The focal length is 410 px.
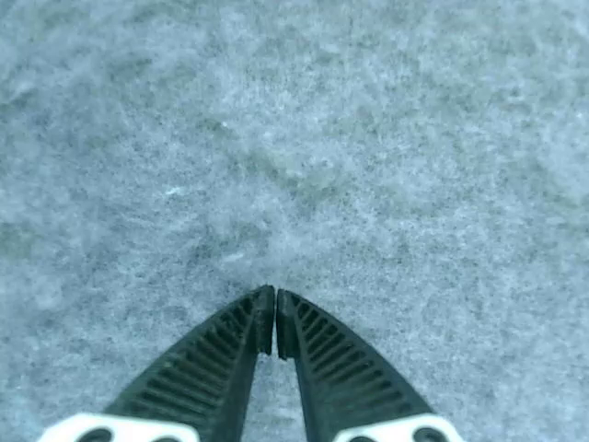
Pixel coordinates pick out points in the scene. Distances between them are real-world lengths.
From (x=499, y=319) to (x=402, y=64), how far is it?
0.298 ft

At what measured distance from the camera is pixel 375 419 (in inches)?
3.11

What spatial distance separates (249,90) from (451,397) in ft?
0.394

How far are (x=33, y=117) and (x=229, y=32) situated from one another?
0.246ft

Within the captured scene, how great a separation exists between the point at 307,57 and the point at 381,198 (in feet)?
0.185

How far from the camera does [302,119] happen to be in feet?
0.469

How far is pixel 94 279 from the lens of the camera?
0.137 metres

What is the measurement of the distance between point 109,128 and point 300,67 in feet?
0.228

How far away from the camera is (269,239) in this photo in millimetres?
137

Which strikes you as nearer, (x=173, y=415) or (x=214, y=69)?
(x=173, y=415)

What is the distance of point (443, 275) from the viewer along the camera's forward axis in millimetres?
134

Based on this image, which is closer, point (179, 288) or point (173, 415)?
point (173, 415)

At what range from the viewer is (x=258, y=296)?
12.2 centimetres

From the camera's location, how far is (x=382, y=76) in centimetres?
14.5

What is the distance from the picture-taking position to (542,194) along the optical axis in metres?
0.137

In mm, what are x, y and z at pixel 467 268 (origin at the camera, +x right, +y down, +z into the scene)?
(52, 15, 134)

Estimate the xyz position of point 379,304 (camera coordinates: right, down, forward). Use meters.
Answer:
(0.024, 0.027, 0.133)

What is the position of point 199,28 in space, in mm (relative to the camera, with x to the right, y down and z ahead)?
(-38, -69, 149)

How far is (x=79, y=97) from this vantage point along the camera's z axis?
14.6 centimetres

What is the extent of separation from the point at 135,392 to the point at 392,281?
0.268ft
